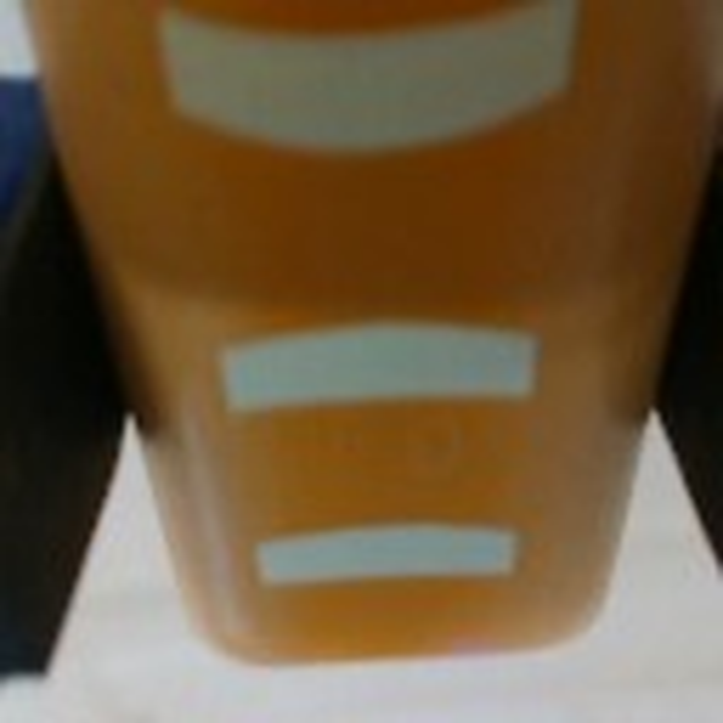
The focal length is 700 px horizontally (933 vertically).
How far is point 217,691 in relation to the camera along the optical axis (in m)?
0.13

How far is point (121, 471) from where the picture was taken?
10.0 cm

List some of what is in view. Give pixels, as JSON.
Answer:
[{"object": "loaf", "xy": [381, 341]}]

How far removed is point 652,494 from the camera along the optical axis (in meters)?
0.10

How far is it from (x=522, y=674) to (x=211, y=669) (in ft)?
0.19

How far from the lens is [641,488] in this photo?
0.337ft

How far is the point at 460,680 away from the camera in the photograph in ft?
0.43

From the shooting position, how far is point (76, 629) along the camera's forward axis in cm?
12.1

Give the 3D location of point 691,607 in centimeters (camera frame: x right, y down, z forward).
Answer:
(5.5, 3.1, 11.8)

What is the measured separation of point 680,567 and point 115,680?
9.9cm

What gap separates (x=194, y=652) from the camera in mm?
125

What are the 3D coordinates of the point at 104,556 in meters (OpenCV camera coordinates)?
(-0.040, 0.023, 0.110)

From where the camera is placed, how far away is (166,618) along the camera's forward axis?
0.12 meters

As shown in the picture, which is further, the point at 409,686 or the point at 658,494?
the point at 409,686

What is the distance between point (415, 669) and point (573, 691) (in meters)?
0.03
